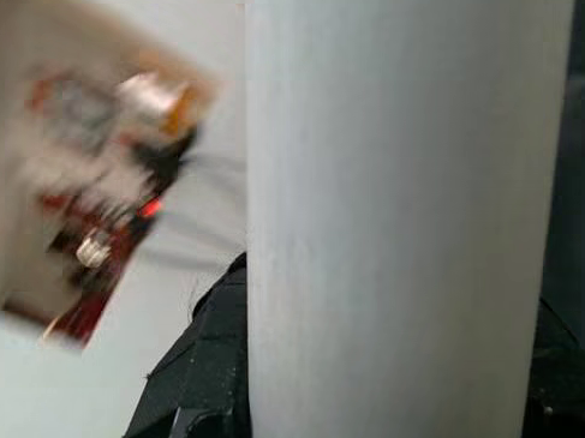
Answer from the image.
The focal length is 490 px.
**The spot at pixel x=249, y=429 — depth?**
~6.2 centimetres.

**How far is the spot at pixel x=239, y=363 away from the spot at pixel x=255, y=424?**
~0.8 centimetres.

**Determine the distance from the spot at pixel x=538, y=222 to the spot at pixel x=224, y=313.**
~4.5 centimetres.

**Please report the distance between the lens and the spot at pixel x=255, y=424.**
~6.1 centimetres.

